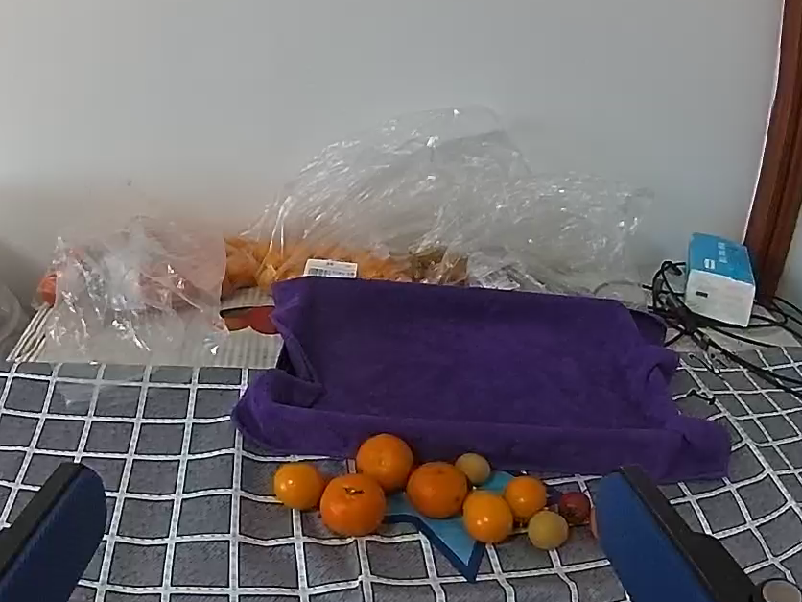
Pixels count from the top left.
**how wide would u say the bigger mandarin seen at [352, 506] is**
About 4.2 cm.

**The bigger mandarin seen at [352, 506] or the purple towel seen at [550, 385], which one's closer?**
The bigger mandarin.

